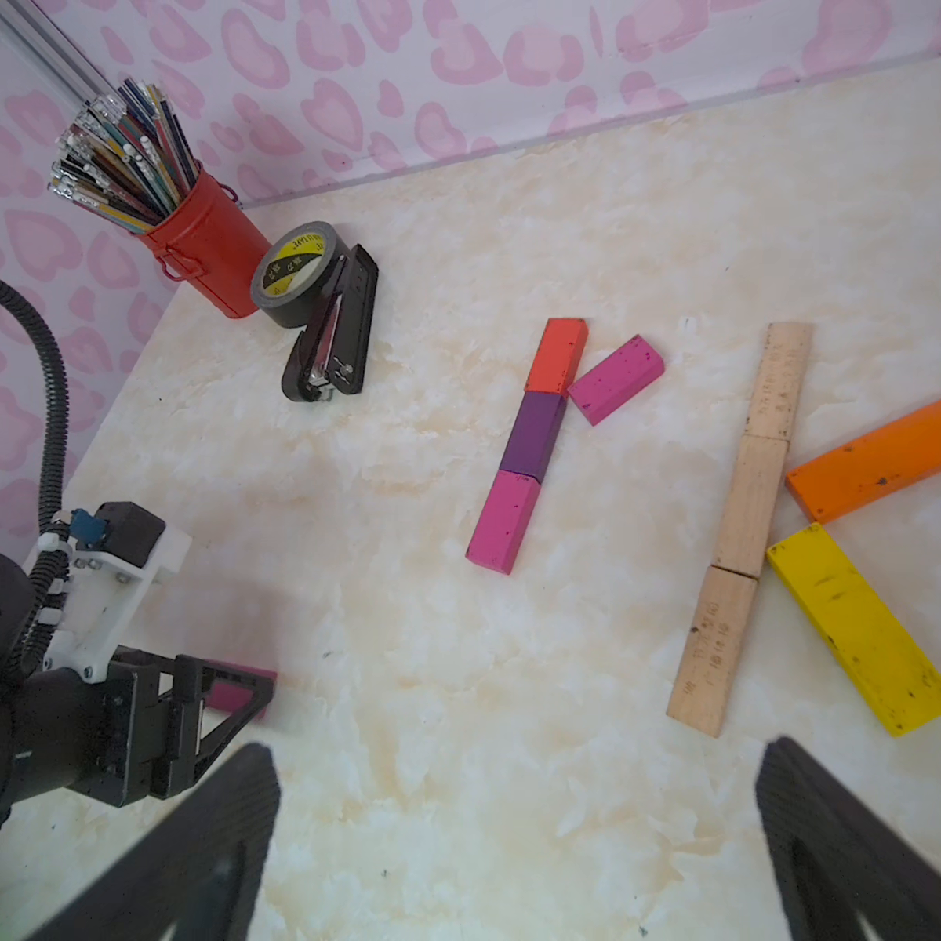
Q1. If this photo were rotated 90 degrees counterclockwise, would the orange block near 939,436 end up above or below the purple block near 536,426?
A1. Above

Q2. Which is nearer to bumping into the top border of the picture: the yellow block near 907,694 or the orange block near 939,436?
A2. The orange block

Q3. If the arm must grab whichever item is horizontally nearer the left edge of the image, which does it take, the laid pink block near 619,377 or the orange block near 939,436?
A3. The laid pink block

Q4. Compared with the orange block near 939,436, does the yellow block near 907,694 have more room between it and the photo's bottom edge?
A4. No

Q5. Would the yellow block near 907,694 be cut away before the middle if you cropped the photo bit by bit from its right side?
A5. Yes

Q6. If the arms must not cross, with one working from the image's left and the other from its right, which object goes to the right arm, the purple block near 536,426 or the yellow block near 907,694?
A6. The yellow block

